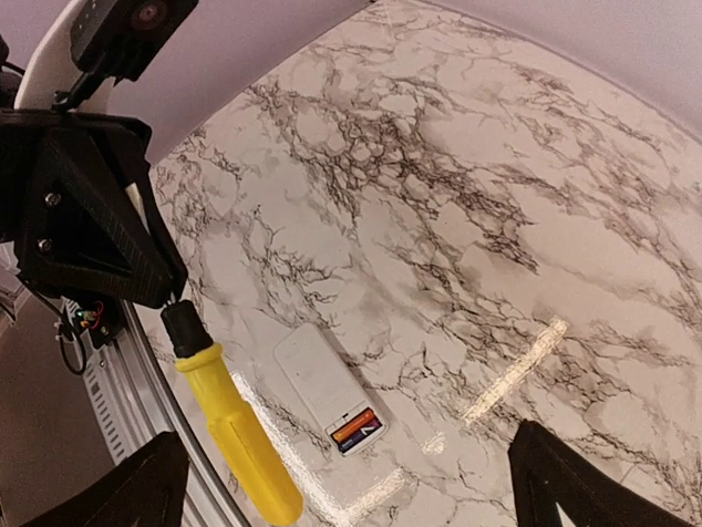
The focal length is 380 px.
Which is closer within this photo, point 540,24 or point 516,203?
point 516,203

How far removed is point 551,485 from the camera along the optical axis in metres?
0.072

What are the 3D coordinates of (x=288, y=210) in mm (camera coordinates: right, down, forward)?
(-76, -64, 460)

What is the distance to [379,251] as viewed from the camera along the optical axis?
0.405 m

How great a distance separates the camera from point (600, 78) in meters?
0.426

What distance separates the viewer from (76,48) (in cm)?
10.1

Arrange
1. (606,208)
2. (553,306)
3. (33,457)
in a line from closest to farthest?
(553,306)
(606,208)
(33,457)

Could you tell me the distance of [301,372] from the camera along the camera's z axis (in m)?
0.349

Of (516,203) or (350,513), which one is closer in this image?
(350,513)

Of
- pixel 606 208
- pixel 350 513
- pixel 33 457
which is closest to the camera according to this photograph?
pixel 350 513

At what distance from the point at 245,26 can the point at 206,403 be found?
2.253ft

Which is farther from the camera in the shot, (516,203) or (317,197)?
(317,197)

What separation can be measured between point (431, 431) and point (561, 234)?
23.7cm

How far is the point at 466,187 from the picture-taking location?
409 mm

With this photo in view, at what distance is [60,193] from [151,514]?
0.119 meters

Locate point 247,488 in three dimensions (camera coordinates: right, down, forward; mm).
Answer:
(-39, 86, 125)

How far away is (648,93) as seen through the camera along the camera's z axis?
39.0 cm

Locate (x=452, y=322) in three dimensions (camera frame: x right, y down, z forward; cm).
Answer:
(9.7, 5.6, 35.3)

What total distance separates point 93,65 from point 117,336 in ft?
1.473

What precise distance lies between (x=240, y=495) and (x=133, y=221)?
0.330 meters

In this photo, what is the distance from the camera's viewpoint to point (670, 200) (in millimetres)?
332

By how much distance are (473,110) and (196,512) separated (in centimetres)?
58.3

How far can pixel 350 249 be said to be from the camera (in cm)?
41.5
